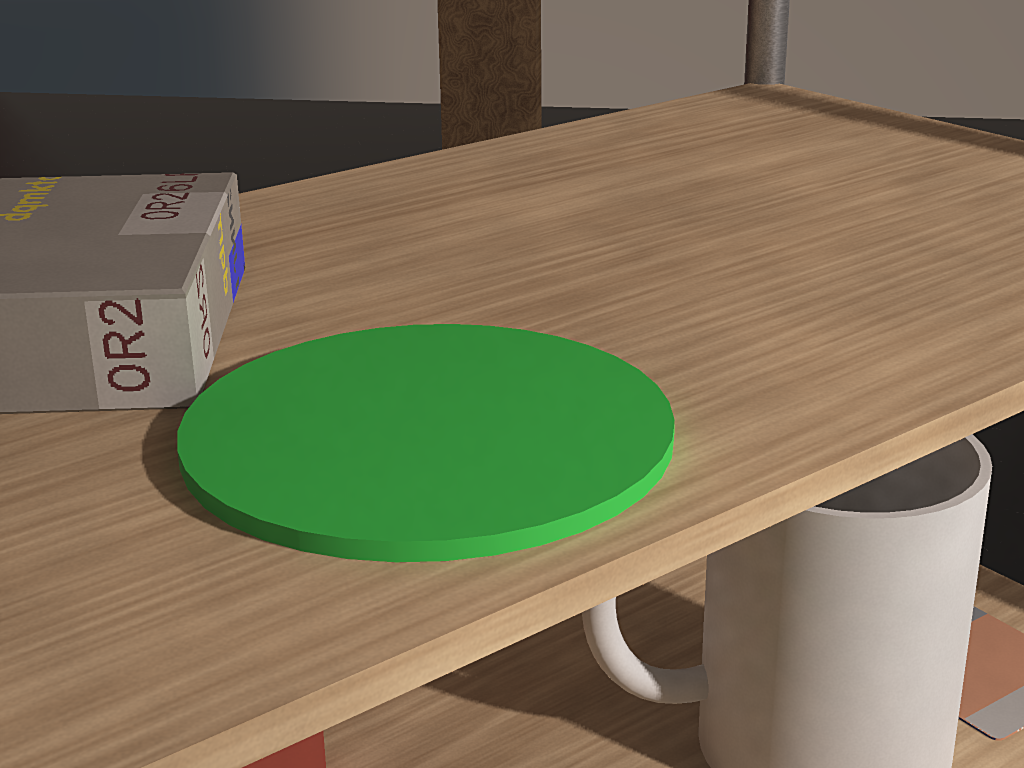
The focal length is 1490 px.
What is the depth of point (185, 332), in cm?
29.9
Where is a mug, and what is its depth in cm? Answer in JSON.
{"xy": [834, 627], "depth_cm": 39.5}
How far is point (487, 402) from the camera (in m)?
0.30
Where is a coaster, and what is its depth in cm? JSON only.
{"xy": [425, 442], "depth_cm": 28.3}
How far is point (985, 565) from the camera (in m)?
2.01
